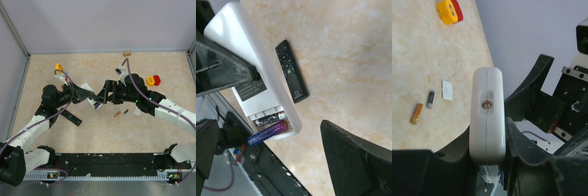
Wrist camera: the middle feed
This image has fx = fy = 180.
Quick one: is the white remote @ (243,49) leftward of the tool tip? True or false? true
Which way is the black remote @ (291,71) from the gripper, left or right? right
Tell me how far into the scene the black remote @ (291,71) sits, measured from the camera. ~40.1 centimeters
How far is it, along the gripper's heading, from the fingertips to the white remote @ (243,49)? ~5.3 centimeters
